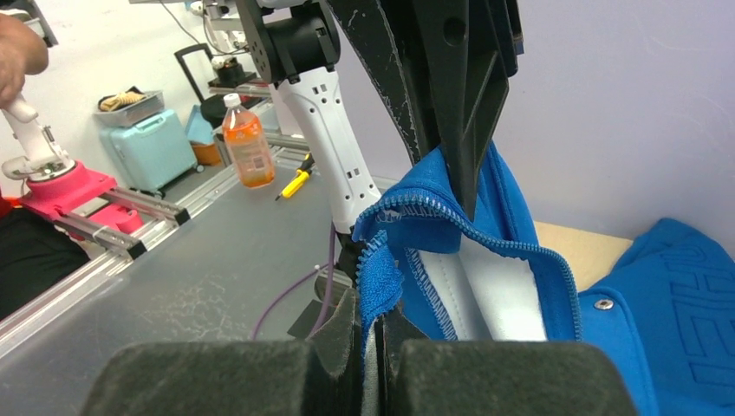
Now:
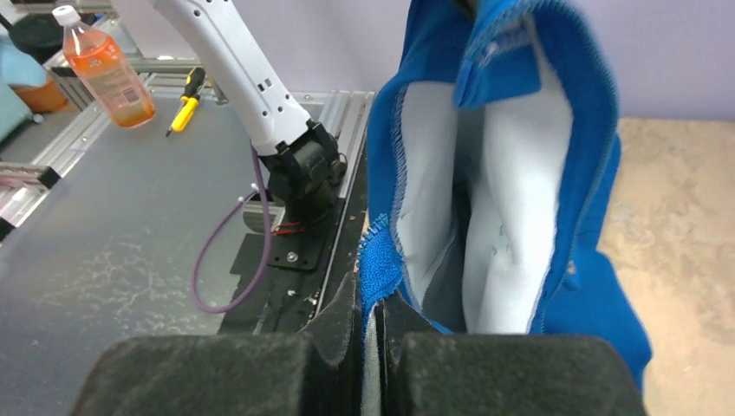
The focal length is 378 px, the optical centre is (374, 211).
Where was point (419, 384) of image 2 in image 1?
on the gripper
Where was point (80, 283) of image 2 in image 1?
[171, 308]
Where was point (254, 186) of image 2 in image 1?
[328, 259]
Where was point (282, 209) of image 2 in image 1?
[348, 284]
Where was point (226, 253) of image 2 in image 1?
[290, 313]
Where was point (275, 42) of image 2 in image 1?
[382, 136]
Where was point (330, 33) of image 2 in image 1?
hidden
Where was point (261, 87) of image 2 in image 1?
[349, 175]
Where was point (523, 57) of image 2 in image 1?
moved
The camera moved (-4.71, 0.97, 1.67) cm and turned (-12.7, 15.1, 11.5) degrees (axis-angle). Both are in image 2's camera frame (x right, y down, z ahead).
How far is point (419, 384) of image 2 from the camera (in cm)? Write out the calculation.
Match in image 1: it moves with the camera, so can't triangulate
Estimated depth: about 3.7 cm
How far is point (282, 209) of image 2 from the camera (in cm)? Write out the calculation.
Match in image 1: (348, 284)
Lens distortion: small
With the camera's turn undone = (348, 284) rotated by (12.7, -15.1, -11.5) degrees = (253, 215)
Parallax in x = 253 - 282 = -29 px
Pixels from centre = 253 - 374 = -121 px
Depth = (focal length * move right - pixels from centre * move ahead) / parallax = (378 * (-4.71) - (-121) * 1.67) / (-29) = (-1780.38 - (-202.07)) / (-29) = -1578.31 / (-29) = 54.4 cm
